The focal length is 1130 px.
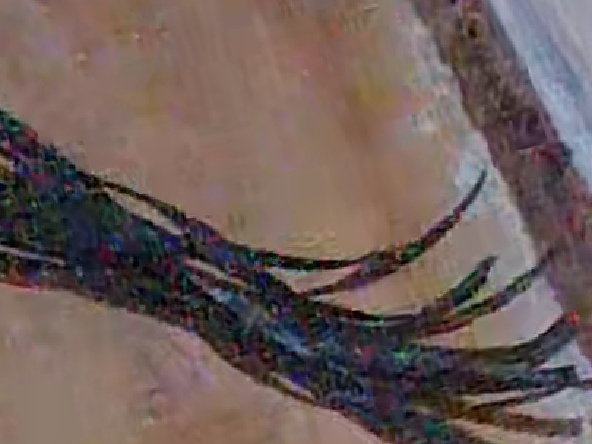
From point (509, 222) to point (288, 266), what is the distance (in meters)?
0.109

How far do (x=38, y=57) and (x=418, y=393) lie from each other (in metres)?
0.341

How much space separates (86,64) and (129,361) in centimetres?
26.0

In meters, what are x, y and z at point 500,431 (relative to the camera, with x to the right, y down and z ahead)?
(0.089, 0.091, 0.489)

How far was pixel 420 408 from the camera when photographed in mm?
495

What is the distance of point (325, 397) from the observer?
49.9 centimetres

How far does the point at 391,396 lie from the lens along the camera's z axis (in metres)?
0.498

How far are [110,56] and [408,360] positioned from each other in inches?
12.00

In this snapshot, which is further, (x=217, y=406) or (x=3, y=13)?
(x=3, y=13)

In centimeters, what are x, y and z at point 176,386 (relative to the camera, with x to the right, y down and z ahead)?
(-5.3, 7.3, 50.2)

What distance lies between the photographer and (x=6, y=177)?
1.766 ft

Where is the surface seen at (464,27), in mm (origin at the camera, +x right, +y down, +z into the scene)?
(90, -105, 611)

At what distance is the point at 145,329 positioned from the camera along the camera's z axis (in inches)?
20.16

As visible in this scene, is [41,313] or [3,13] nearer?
[41,313]

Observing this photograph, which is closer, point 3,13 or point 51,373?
point 51,373

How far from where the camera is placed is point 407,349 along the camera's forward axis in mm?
506

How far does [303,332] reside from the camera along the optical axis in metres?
0.511

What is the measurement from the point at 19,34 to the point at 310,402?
323 millimetres

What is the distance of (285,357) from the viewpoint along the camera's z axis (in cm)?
50.7

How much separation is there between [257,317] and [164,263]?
0.168ft

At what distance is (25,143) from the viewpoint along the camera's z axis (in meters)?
0.546
